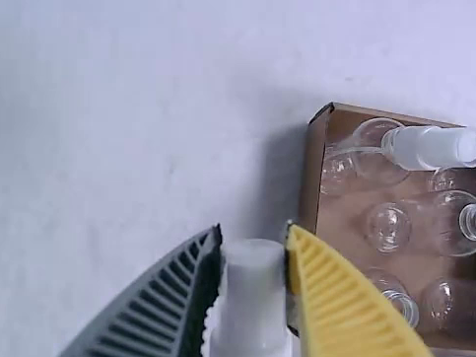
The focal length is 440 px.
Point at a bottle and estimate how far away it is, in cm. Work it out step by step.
Position in the image: (446, 223)
Endpoints: (435, 192), (435, 252)
Size in pixels = 252 − 192 = 60 px
Actual size ≈ 4.7 cm
Distance from the camera = focal length × actual size ÷ size in pixels = 440 × 4.7 ÷ 60 = 34.5 cm
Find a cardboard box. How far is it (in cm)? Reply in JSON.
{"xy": [332, 218], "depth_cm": 33.5}
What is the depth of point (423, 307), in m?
0.339
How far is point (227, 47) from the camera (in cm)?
34.6
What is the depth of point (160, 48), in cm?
33.5
